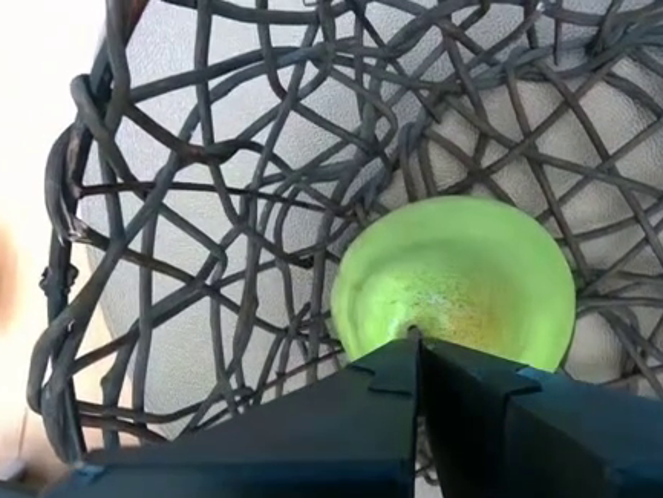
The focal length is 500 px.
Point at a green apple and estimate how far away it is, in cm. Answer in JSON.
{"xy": [455, 284], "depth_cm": 12.3}
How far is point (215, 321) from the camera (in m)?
0.224
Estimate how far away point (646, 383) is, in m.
0.208
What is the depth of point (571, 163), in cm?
18.4
